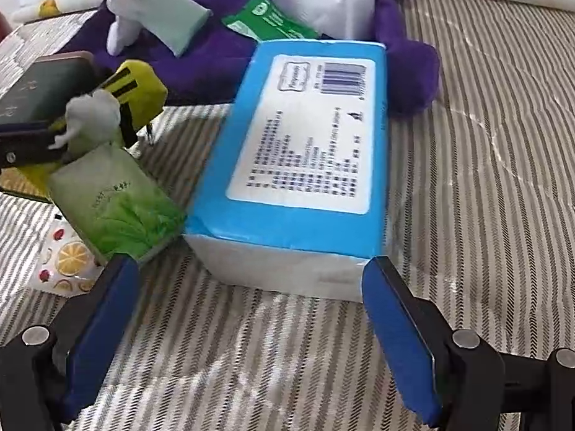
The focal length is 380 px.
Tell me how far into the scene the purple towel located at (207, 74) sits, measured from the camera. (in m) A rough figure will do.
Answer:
0.29
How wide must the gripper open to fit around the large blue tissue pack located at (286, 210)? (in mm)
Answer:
87
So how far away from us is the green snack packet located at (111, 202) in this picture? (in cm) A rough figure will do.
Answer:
20
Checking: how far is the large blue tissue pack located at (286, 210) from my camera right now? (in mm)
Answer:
164
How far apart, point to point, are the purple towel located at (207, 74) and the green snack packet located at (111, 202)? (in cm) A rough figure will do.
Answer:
14
